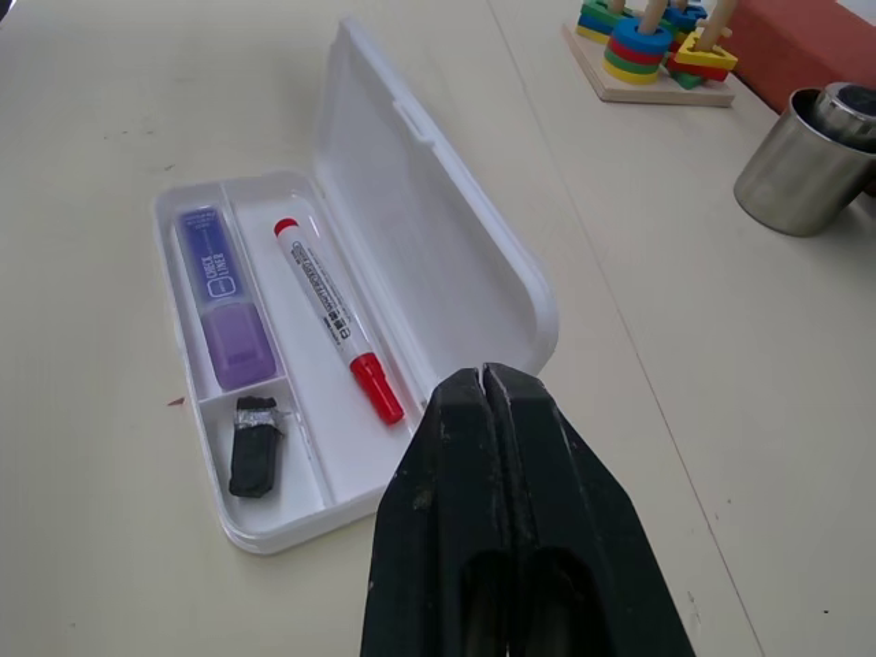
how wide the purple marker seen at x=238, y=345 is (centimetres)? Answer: approximately 2.5 cm
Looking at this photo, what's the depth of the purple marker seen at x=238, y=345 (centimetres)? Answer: approximately 24.8 cm
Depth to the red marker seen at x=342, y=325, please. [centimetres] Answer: approximately 26.6 cm
